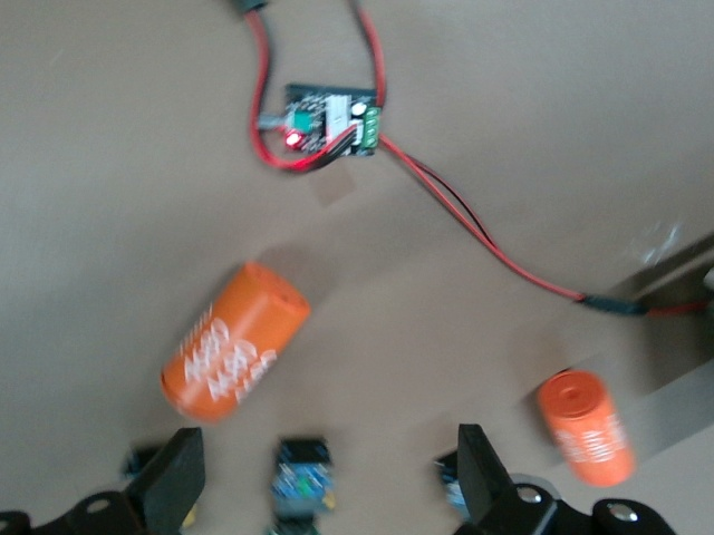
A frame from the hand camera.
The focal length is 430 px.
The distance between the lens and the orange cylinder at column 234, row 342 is 22.4 cm.
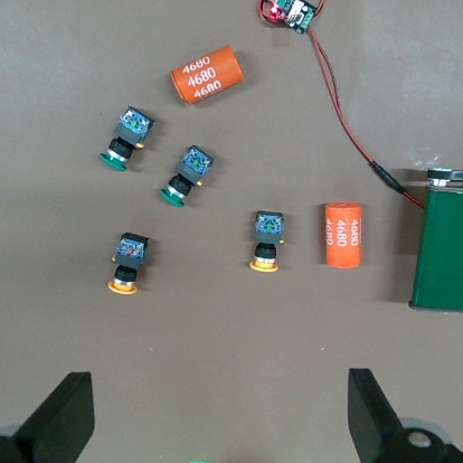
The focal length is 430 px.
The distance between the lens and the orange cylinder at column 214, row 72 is 51.4 cm.
